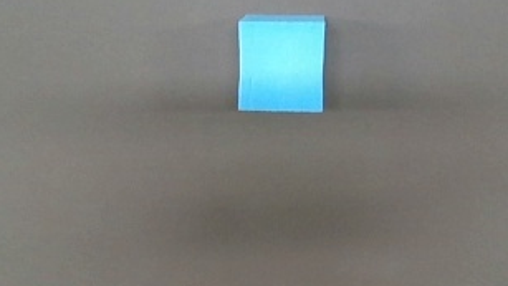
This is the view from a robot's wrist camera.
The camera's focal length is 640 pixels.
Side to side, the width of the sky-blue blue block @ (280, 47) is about six centimetres.
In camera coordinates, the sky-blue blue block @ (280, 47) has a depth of forty-three centimetres.
